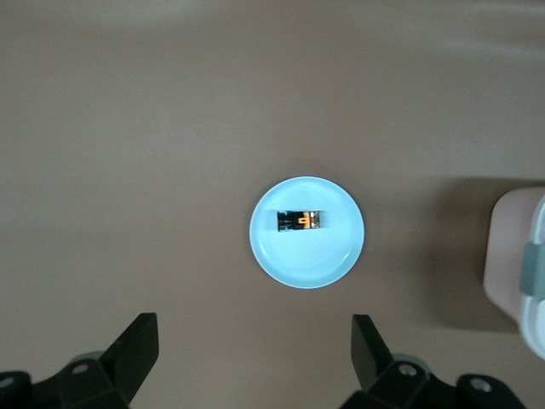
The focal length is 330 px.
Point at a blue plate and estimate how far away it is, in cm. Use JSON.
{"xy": [303, 259], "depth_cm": 56.2}
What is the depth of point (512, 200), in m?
0.480
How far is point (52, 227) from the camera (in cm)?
58.8
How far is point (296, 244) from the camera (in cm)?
55.9
